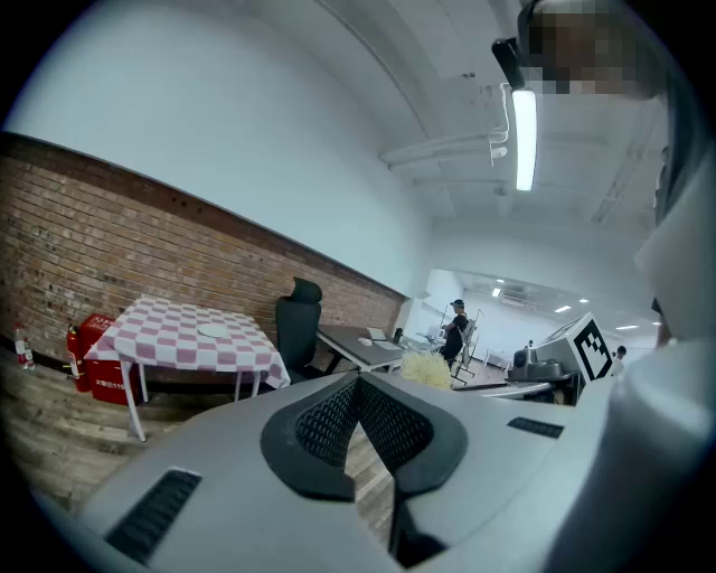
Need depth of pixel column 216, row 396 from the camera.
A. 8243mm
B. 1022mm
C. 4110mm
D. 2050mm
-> B.
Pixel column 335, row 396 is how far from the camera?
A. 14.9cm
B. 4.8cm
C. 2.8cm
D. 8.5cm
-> D.
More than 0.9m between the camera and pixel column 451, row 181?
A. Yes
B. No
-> A.
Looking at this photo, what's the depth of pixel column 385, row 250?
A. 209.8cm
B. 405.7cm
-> A.
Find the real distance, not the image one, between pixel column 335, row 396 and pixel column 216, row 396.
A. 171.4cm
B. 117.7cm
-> A.
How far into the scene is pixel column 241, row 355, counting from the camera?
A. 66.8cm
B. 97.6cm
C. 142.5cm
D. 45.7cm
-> A.
